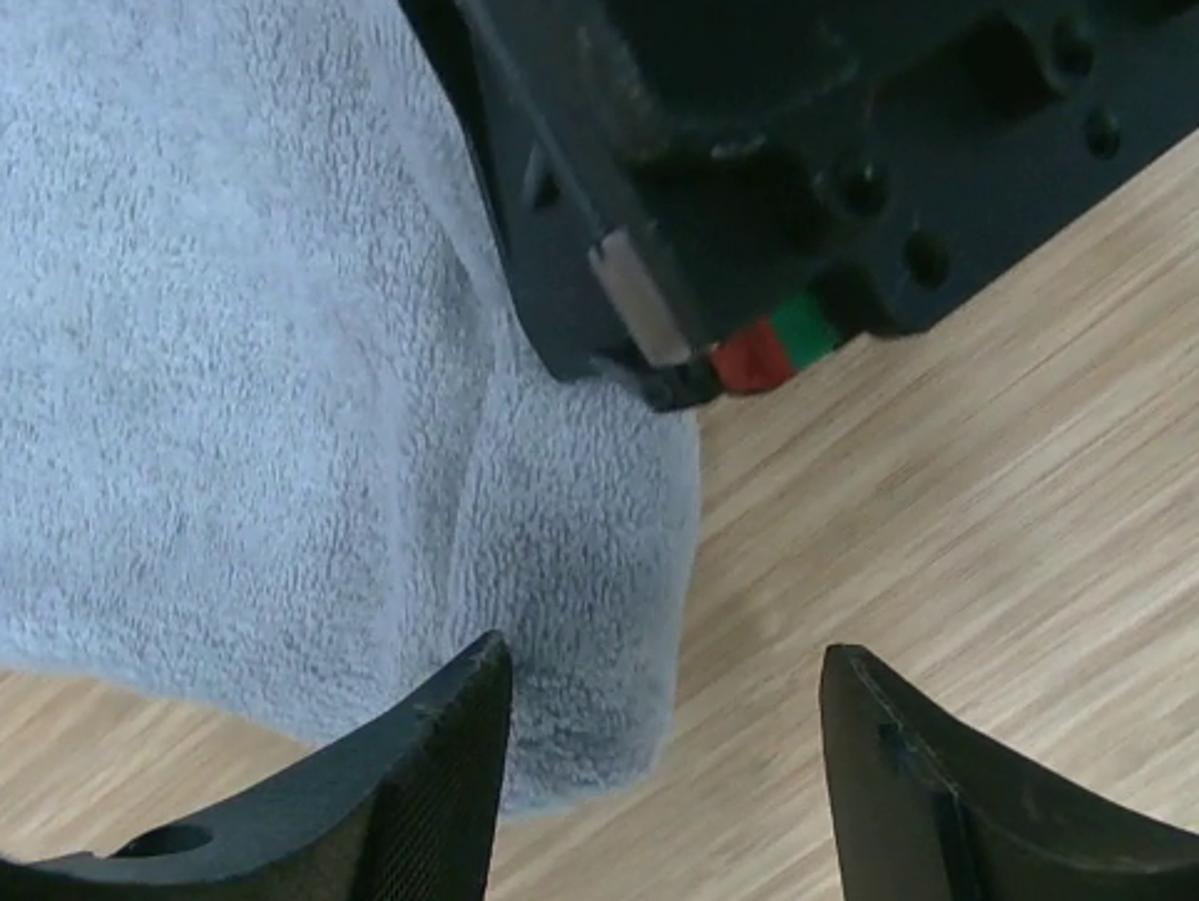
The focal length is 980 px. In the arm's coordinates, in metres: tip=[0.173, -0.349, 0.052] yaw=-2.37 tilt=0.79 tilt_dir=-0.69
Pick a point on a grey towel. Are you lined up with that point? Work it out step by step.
Grey towel: pixel (242, 454)
Going straight down, the gripper lands at: (692, 634)
Gap right in the picture ≈ -0.082 m
Gap up in the picture ≈ 0.032 m
Picture right, in the arm's axes = (cos(yaw), sin(yaw)) = (cos(-2.37), sin(-2.37)) = (-0.717, -0.697)
Picture up, in the arm's axes = (-sin(yaw), cos(yaw)) = (0.697, -0.717)
Move = gap right * picture right + gap up * picture up = -0.082 * (-0.717, -0.697) + 0.032 * (0.697, -0.717) = (0.081, 0.034) m
Target = tip + move = (0.173, -0.349) + (0.081, 0.034) = (0.254, -0.315) m
Length of the move = sqrt(0.081^2 + 0.034^2) = 0.088 m
Lined up (within 0.02 m)? 0.088 >= 0.02, so no
